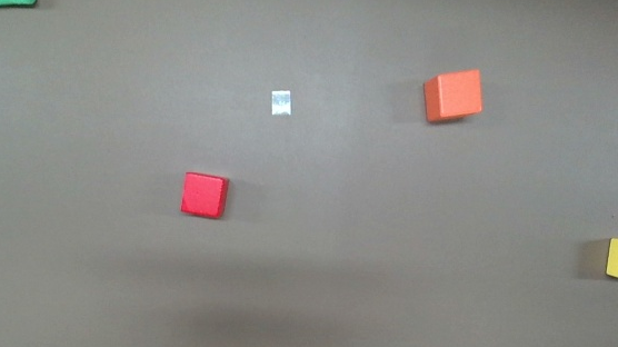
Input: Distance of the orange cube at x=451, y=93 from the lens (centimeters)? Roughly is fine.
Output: 50 cm.
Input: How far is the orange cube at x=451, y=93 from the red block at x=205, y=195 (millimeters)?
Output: 316 mm.
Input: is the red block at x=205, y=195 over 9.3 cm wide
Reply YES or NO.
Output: NO.
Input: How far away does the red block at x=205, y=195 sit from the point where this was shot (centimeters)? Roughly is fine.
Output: 53 cm.
